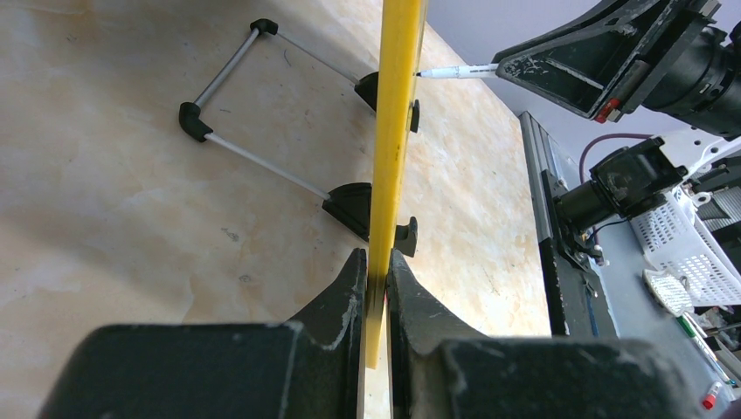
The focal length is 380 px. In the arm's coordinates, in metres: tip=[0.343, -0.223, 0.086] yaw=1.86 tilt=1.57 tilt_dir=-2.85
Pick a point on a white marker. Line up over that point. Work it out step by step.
White marker: pixel (461, 72)
Going straight down, the gripper lands at: (291, 323)
Gap right in the picture ≈ 0.071 m
Gap up in the picture ≈ 0.194 m
Picture right, in the arm's axes = (cos(yaw), sin(yaw)) = (cos(1.86), sin(1.86)) = (-0.285, 0.958)
Picture up, in the arm's axes = (-sin(yaw), cos(yaw)) = (-0.958, -0.285)
Move = gap right · picture right + gap up · picture up = 0.071 · (-0.285, 0.958) + 0.194 · (-0.958, -0.285) = (-0.206, 0.013) m
Goal = tip + move = (0.343, -0.223) + (-0.206, 0.013) = (0.137, -0.210) m
Distance to move = √((-0.206)² + 0.013²) = 0.206 m
Lined up already (within 0.02 m)? 0.206 ≥ 0.02, so no
